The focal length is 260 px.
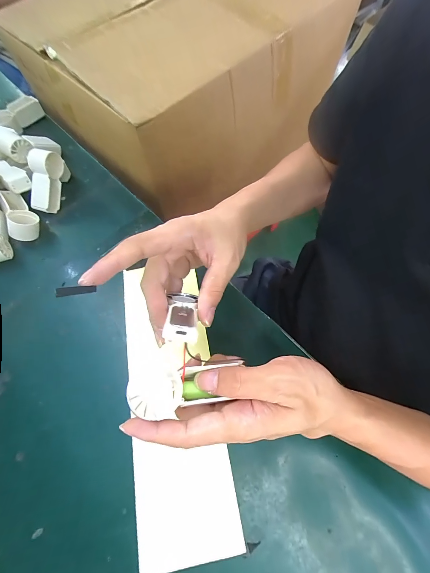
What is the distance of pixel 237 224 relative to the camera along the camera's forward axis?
0.25m

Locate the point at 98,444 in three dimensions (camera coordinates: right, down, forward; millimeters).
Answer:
(-139, 188, 308)

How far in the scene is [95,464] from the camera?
29.9 centimetres

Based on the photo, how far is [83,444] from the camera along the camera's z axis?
0.31 metres

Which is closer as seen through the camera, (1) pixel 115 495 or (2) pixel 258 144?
(1) pixel 115 495

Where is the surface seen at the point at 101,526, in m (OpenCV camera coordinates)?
(-0.121, 0.256, 0.276)

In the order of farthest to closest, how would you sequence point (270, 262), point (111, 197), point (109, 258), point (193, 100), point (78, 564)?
point (270, 262) → point (111, 197) → point (193, 100) → point (78, 564) → point (109, 258)

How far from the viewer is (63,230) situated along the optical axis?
0.44m

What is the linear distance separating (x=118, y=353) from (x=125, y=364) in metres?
0.02

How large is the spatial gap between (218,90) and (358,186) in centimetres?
26.2

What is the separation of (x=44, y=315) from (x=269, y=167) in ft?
1.84

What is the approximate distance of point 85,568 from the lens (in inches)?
10.29

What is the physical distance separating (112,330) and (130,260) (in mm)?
199

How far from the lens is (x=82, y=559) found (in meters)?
0.26

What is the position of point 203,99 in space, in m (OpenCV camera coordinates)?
(-0.017, -0.281, 0.388)

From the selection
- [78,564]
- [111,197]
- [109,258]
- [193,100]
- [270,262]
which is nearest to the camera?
[109,258]

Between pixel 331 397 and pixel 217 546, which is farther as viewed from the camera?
pixel 217 546

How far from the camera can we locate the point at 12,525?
27.4 centimetres

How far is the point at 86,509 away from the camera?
0.922 ft

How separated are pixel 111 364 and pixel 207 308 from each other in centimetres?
19.8

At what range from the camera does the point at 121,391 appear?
0.34m

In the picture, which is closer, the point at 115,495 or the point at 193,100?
the point at 115,495

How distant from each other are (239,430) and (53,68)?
62.6 cm
